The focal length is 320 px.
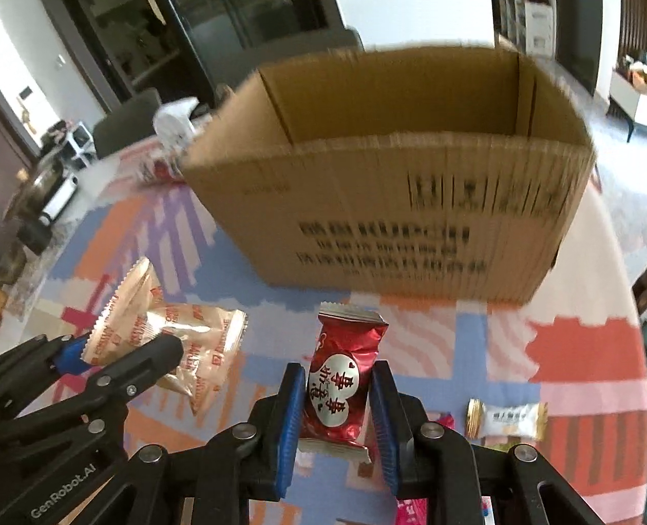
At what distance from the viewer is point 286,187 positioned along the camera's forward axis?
16.7 centimetres

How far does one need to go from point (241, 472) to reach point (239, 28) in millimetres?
1655

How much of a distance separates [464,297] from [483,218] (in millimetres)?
93

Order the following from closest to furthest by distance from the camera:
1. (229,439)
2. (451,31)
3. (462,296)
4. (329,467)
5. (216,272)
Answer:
(229,439)
(329,467)
(462,296)
(216,272)
(451,31)

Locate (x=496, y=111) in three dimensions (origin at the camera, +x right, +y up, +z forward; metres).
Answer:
(0.145, 0.133, 0.219)

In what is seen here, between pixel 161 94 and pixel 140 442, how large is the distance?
244.9 cm

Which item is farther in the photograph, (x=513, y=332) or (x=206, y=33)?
(x=206, y=33)

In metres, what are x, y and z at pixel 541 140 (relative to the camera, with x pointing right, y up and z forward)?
(0.151, 0.089, 0.172)

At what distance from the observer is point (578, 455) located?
0.426 ft

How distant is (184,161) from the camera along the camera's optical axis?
176 mm

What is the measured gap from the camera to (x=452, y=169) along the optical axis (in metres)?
0.13

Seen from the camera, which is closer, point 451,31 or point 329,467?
point 329,467

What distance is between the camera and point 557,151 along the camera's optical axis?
0.10 m

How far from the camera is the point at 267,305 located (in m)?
0.28

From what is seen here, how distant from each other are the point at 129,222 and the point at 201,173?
390 mm

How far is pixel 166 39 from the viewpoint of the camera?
2.29 metres

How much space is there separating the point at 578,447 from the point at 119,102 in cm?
237.8

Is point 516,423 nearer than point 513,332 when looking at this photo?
Yes

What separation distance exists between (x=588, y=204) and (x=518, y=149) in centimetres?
23.6

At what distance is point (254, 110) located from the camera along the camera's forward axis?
0.25m

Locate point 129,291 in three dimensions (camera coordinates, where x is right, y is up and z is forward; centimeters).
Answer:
(-10.2, -1.3, 14.3)

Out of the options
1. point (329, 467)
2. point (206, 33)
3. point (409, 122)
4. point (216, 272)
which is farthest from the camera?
point (206, 33)

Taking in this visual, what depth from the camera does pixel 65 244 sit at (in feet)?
1.79
